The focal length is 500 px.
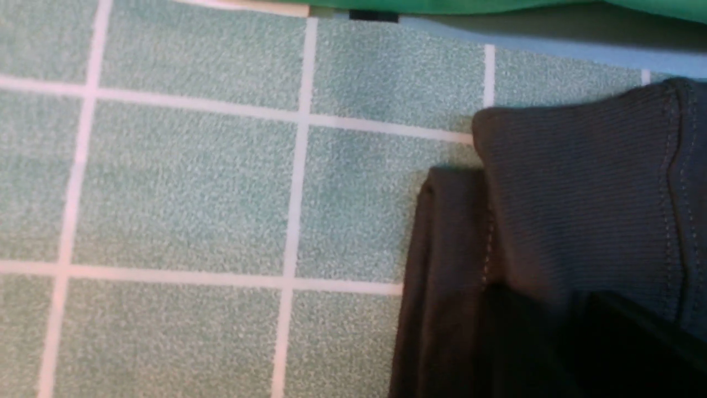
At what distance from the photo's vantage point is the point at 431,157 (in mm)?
107

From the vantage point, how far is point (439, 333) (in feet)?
0.34

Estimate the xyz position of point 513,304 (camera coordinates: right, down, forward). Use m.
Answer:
(0.033, 0.021, 0.105)

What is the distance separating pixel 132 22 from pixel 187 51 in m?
0.01

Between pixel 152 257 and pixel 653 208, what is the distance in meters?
0.11

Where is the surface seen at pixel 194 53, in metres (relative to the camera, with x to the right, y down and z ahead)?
(-0.034, -0.032, 0.107)

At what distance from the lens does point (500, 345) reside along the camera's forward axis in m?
0.09

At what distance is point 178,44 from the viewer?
10.6 cm

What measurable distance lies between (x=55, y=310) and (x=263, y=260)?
40 mm

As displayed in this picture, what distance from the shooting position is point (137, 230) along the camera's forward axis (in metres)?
0.10

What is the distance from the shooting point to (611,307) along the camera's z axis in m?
0.10

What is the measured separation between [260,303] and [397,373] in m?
0.03

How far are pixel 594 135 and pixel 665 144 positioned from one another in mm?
17

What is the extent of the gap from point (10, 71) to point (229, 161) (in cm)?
4.6

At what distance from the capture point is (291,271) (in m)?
0.10

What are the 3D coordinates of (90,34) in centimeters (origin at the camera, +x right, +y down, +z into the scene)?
(-5.4, -3.5, 10.3)

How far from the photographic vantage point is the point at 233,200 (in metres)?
0.10

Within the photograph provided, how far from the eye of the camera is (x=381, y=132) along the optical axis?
105 mm
